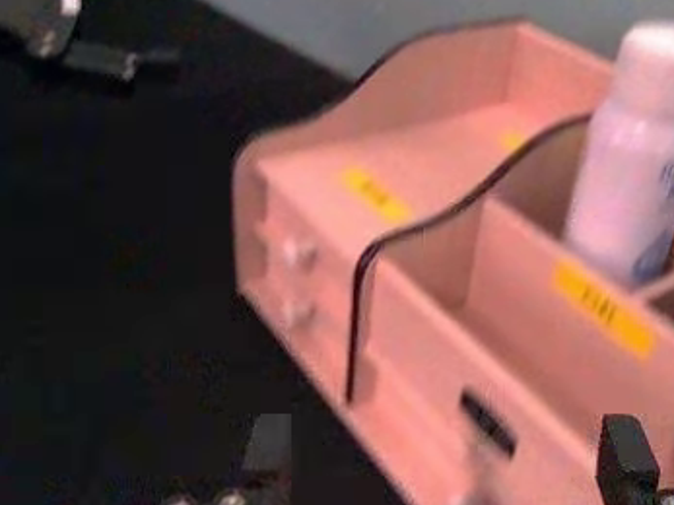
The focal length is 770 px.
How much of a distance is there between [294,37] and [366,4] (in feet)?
0.41

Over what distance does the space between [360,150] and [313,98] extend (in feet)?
0.88

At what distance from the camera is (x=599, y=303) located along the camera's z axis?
28.9cm

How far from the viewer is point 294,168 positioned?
15.45 inches

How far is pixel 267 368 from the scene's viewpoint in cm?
39.7

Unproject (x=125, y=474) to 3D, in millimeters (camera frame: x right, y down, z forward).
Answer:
(-89, 94, 342)

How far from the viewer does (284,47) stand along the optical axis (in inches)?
29.97

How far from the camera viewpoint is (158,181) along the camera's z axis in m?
0.54

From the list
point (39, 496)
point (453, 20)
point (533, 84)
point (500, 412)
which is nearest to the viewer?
point (500, 412)

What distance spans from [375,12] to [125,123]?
0.23 m

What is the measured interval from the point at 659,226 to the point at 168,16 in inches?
25.68

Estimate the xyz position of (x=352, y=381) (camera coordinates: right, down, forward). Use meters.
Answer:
(0.008, 0.058, 0.353)

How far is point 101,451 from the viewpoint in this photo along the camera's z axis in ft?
1.16

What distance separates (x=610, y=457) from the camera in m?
0.15

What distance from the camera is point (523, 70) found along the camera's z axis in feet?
1.47

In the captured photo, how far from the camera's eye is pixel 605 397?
0.30 m

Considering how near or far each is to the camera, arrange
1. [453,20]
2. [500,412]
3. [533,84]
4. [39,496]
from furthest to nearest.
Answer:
[453,20]
[533,84]
[39,496]
[500,412]

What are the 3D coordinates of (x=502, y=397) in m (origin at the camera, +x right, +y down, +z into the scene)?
(0.058, 0.050, 0.265)

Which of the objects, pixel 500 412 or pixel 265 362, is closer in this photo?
pixel 500 412

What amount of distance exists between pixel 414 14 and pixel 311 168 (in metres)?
0.28

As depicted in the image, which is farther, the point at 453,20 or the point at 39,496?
the point at 453,20

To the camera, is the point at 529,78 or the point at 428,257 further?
the point at 529,78

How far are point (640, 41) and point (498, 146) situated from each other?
0.17 m
